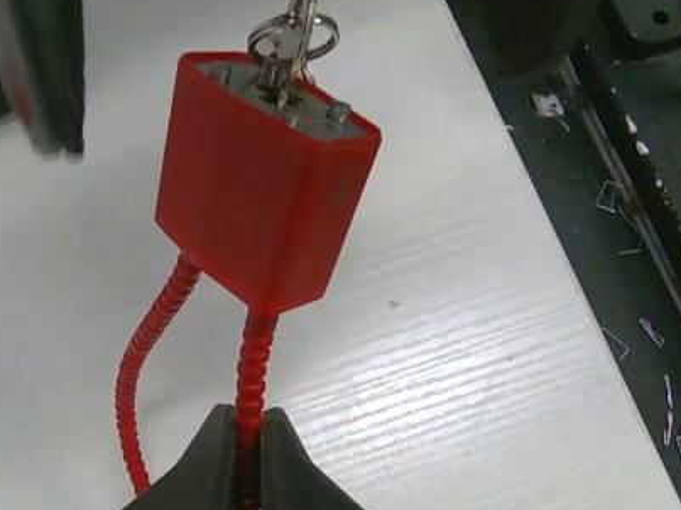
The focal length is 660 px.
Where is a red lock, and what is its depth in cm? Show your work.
Position in the image: (267, 166)
Opposite edges: (215, 279), (287, 83)
Apparent size = sqrt((287 - 215)**2 + (279 - 83)**2) = 209 px
Real size ~ 3.4 cm
Depth = focal length * real size / apparent size = 660 * 3.4 / 209 = 10.7 cm
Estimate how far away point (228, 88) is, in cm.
10.0
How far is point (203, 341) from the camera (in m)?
0.234
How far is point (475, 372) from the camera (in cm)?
23.2
